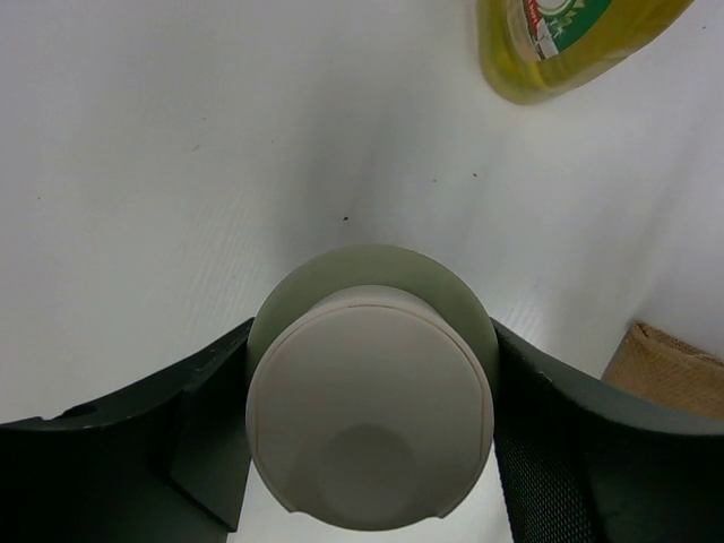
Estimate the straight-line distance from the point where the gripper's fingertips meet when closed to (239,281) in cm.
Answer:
13.7

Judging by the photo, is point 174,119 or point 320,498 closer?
point 320,498

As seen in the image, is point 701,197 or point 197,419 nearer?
point 197,419

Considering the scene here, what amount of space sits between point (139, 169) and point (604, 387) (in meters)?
0.26

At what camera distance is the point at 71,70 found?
0.818ft

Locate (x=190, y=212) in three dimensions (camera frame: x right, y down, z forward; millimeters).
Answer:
(-104, -35, 258)

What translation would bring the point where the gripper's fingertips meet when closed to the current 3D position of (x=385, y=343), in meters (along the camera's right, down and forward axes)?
(0.002, -0.006, -0.065)

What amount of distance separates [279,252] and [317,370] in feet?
0.60

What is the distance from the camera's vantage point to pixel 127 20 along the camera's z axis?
0.809 ft

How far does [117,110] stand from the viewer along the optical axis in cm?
25.2

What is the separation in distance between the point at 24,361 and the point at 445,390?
292mm

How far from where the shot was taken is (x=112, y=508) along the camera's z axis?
2.61 inches

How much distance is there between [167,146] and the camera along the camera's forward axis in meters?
0.25

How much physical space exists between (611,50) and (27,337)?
33.9 centimetres

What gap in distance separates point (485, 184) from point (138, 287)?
0.21m

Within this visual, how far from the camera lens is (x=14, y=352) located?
267 mm

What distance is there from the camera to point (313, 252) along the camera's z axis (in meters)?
0.26

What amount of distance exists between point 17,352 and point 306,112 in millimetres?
228

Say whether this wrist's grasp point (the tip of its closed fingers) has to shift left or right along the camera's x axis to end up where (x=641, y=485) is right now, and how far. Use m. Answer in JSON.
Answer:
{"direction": "right", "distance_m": 0.035}

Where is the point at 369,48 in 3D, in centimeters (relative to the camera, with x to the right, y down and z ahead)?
(0.1, -12.7, 24.9)

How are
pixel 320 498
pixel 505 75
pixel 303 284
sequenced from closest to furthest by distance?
pixel 320 498
pixel 303 284
pixel 505 75

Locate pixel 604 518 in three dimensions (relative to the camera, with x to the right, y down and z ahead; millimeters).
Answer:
(37, 39, 69)

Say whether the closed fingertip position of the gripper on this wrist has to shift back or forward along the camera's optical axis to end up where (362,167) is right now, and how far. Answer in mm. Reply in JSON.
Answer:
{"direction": "forward", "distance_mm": 107}

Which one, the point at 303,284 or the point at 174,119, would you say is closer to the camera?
the point at 303,284

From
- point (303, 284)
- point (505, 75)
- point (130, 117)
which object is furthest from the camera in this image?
point (130, 117)

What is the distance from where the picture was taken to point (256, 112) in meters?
0.25

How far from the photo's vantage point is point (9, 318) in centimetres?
26.5
